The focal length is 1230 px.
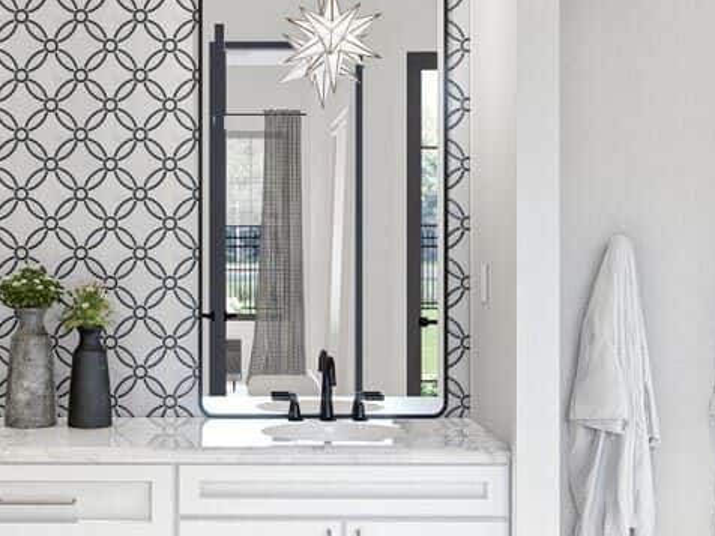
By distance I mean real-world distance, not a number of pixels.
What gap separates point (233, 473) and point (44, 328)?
73 cm

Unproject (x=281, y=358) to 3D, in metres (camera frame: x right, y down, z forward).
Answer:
(-0.23, 0.27, 3.63)

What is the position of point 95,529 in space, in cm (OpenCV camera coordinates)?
(-65, 65, 302)

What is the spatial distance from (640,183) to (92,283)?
1628 mm

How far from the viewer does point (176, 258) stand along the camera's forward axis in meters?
3.59

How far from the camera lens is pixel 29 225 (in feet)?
11.6

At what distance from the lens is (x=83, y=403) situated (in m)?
3.31

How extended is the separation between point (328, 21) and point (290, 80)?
0.41m

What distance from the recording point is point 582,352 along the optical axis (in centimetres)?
361

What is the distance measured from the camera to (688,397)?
3.73 meters

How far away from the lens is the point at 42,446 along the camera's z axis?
304 cm

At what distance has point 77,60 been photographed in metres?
3.53

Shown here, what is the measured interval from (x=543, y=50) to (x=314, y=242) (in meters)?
0.90

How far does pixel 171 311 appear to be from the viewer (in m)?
3.59

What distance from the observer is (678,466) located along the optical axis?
12.3ft

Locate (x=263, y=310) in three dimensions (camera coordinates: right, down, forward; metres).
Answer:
(-0.28, 0.12, 3.61)

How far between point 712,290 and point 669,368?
0.26 m

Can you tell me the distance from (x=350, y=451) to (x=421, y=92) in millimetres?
1125
